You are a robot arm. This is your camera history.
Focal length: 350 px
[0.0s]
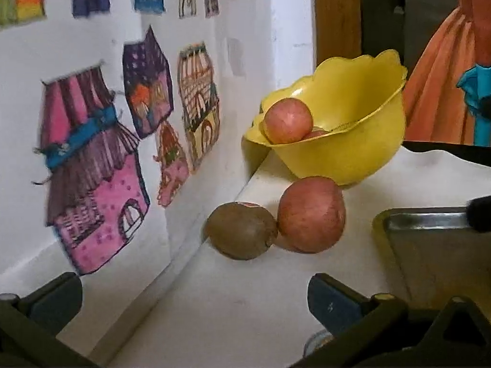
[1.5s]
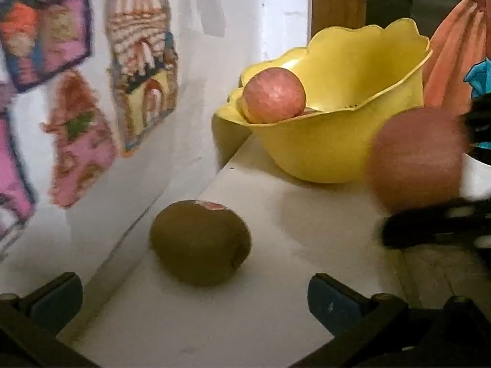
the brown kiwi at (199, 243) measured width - 6.1 centimeters
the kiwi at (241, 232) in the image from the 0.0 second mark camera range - 30.5 centimeters
